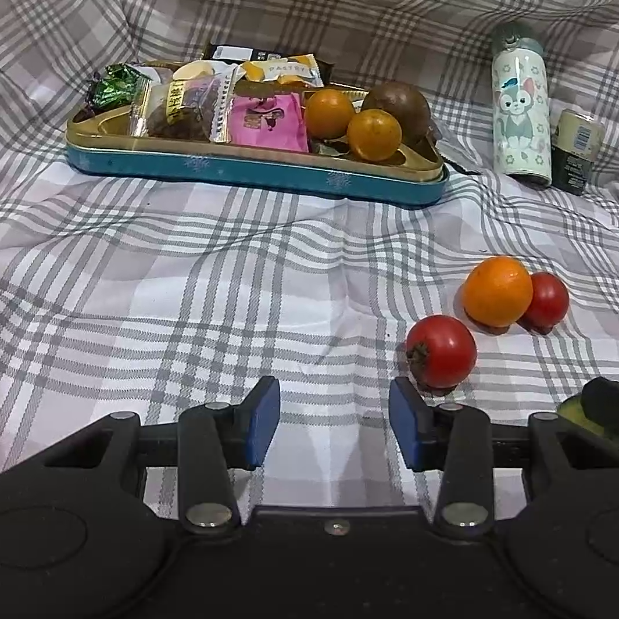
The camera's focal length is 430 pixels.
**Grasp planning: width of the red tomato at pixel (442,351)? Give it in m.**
Around 0.032 meters across.

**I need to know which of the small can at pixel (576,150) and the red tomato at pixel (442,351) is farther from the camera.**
The farther one is the small can.

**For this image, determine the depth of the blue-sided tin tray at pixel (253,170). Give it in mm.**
290 millimeters or so.

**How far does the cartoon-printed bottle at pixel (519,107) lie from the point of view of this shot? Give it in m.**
0.402 meters.

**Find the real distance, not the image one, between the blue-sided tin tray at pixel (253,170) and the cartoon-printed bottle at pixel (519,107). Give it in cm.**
About 29.6 centimeters apart.

